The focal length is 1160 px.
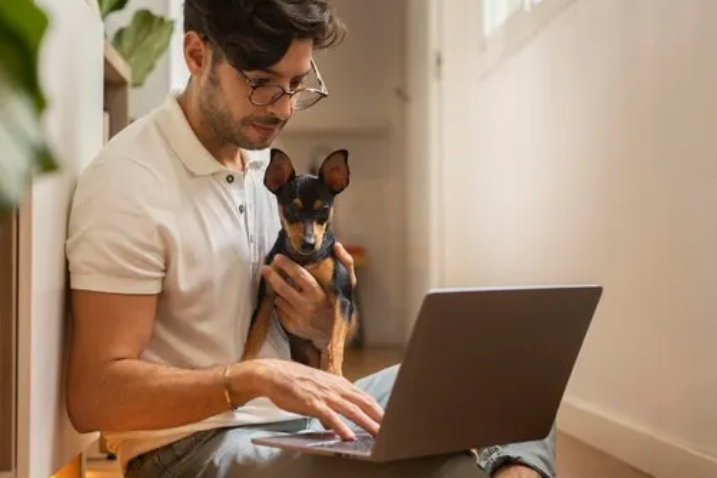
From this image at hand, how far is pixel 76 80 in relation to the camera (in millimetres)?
1747

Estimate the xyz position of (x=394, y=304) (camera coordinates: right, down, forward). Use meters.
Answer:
(0.22, 0.40, 7.09)

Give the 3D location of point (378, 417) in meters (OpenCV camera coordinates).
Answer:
(0.03, 0.23, 1.53)

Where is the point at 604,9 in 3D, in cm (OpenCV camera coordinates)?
(61, -57, 286)

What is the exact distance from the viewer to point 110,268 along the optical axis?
5.24 ft

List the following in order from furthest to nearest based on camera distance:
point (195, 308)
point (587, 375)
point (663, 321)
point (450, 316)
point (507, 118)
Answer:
point (507, 118)
point (587, 375)
point (663, 321)
point (195, 308)
point (450, 316)

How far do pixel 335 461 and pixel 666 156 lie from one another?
3.79 feet

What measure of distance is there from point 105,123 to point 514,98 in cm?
195

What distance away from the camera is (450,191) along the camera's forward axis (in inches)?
205

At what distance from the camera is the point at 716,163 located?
6.85ft

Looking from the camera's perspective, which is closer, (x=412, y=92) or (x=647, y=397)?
(x=647, y=397)

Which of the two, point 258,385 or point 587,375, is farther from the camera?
point 587,375

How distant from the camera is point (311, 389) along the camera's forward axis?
4.86 feet

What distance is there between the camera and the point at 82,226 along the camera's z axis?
163 cm

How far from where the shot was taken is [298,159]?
709 cm

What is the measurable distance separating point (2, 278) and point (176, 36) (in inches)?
75.5

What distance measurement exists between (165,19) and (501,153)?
1.67m

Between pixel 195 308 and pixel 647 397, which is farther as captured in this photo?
pixel 647 397

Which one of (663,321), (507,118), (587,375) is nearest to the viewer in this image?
(663,321)

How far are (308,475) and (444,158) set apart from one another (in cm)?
376

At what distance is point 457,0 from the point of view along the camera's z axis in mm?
5202

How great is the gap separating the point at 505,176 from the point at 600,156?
1222 millimetres

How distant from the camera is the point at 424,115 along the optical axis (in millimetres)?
5805
